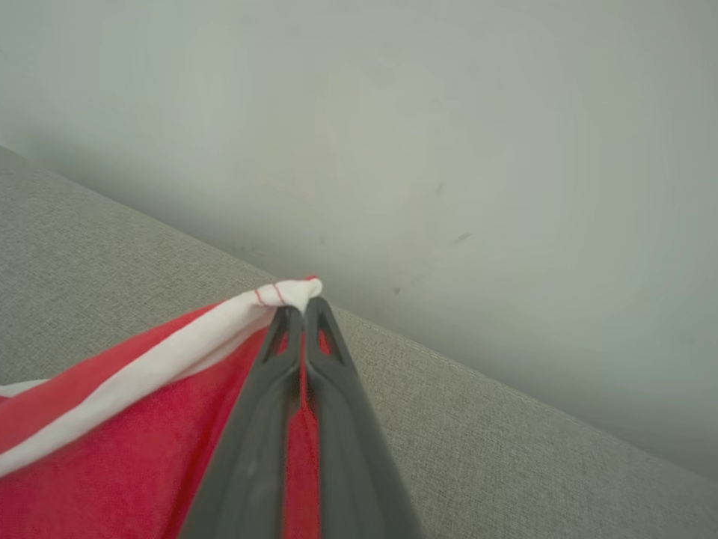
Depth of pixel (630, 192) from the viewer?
roughly 23.3 centimetres
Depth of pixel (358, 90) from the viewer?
roughly 24.9 centimetres
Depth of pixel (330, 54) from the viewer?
roughly 24.0 centimetres
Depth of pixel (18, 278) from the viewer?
roughly 19.9 centimetres
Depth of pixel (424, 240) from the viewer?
roughly 31.8 centimetres
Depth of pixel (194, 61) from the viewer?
roughly 27.9 centimetres
